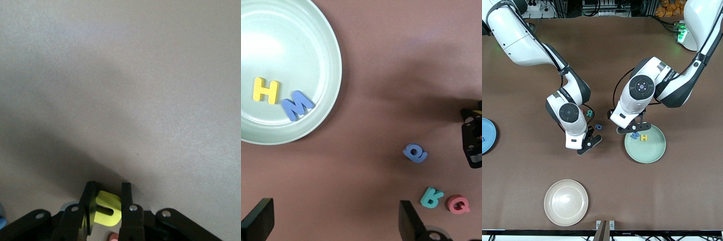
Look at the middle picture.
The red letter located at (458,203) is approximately 1.4 inches in width.
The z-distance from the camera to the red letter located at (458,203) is 13.9 inches.
